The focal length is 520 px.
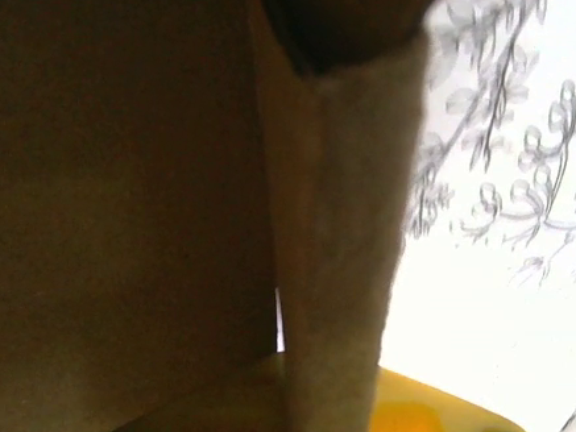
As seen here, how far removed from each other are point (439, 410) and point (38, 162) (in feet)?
0.197

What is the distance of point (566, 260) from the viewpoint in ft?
0.376

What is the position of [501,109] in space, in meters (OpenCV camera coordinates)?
(0.034, -0.017, 0.080)

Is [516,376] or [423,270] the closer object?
[423,270]

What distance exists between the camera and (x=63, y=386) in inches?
3.21

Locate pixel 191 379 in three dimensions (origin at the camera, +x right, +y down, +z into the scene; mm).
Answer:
(-16, 28, 90)

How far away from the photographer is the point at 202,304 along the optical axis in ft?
0.265

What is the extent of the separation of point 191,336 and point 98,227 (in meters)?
0.026

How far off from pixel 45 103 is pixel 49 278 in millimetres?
25

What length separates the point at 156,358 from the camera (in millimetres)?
84

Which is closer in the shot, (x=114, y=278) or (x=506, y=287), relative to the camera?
(x=114, y=278)

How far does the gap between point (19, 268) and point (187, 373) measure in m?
0.034

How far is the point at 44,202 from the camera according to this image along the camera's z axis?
0.209 feet

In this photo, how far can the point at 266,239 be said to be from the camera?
78 mm

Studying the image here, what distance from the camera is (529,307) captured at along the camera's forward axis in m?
0.120

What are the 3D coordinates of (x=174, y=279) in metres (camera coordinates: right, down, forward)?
(-0.017, 0.009, 0.077)

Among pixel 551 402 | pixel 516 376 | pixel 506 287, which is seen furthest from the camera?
pixel 551 402

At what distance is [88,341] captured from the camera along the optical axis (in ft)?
0.257

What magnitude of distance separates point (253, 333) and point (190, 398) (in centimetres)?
1.6

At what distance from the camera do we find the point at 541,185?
9.5cm

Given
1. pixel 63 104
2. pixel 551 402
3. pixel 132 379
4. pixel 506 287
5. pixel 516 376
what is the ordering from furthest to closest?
pixel 551 402
pixel 516 376
pixel 506 287
pixel 132 379
pixel 63 104

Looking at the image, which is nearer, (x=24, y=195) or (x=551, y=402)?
(x=24, y=195)
